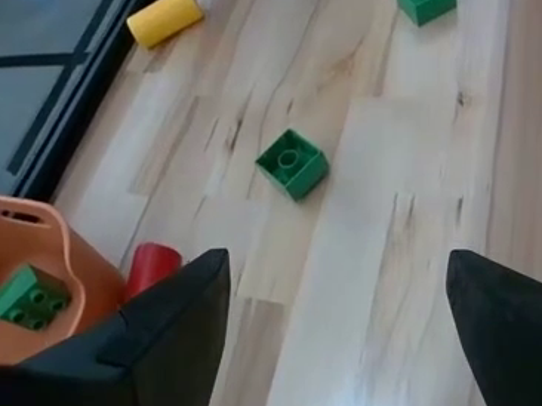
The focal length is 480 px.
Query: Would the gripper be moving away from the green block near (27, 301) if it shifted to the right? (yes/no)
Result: yes
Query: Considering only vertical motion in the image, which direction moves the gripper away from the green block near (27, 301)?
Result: up
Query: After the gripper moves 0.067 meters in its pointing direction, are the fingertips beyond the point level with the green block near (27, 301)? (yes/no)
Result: no
